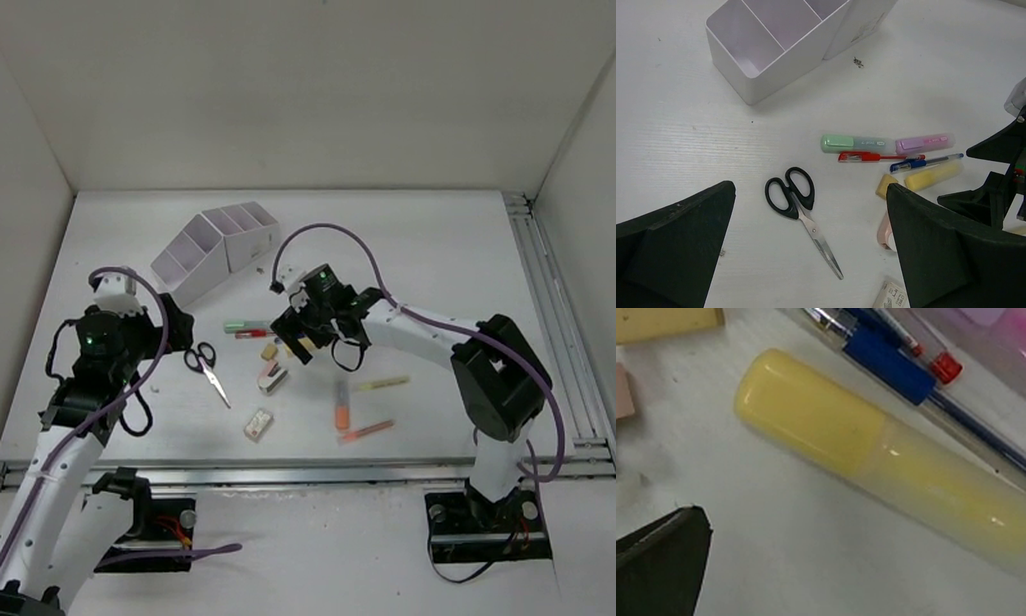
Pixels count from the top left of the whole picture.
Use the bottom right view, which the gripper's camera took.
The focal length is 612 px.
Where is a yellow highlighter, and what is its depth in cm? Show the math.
Location: (889, 463)
Edges: (886, 504), (925, 435)
Apparent size = √((925 - 886)² + (504 - 435)²) = 79 px
Real size ≈ 2.4 cm
Distance = focal length · real size / apparent size = 612 · 2.4 / 79 = 18.6 cm
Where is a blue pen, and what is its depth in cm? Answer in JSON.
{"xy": [904, 384], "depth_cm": 18.5}
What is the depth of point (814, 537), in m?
0.200
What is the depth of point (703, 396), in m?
0.189
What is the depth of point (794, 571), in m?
0.202
